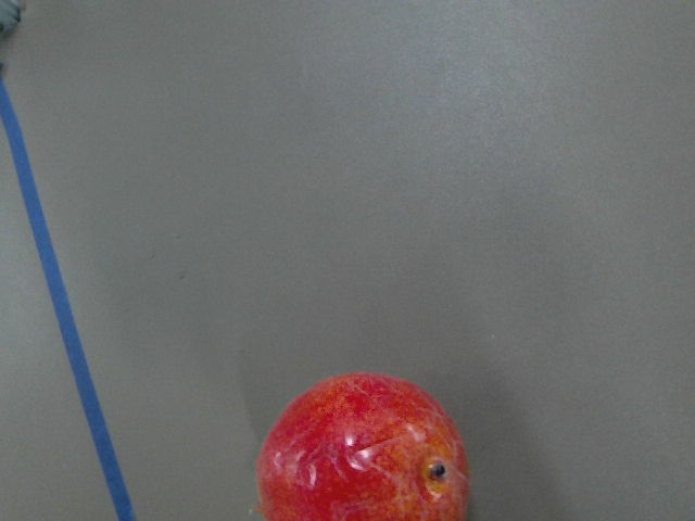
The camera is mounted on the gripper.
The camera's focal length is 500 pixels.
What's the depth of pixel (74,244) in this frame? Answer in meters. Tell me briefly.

Somewhere near 0.283 m.

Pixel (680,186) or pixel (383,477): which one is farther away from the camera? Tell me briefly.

Pixel (680,186) is farther.

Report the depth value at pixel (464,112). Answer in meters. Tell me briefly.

That's 0.237 m.

